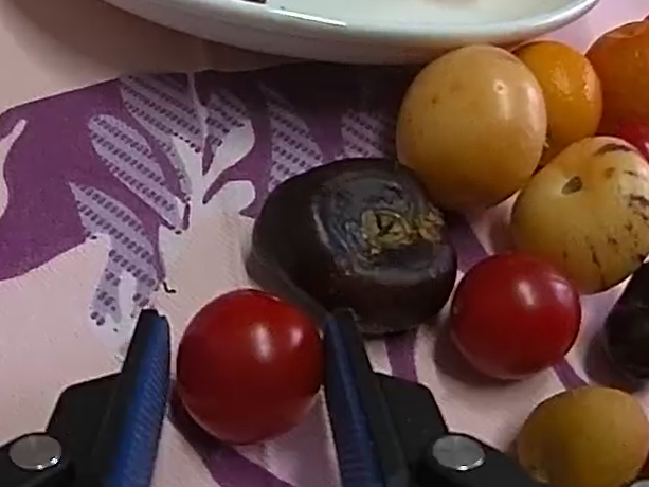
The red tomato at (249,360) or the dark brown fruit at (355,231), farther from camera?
the dark brown fruit

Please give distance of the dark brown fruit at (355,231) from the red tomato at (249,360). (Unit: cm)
about 4.1 cm

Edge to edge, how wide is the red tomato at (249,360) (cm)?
about 2.7 cm

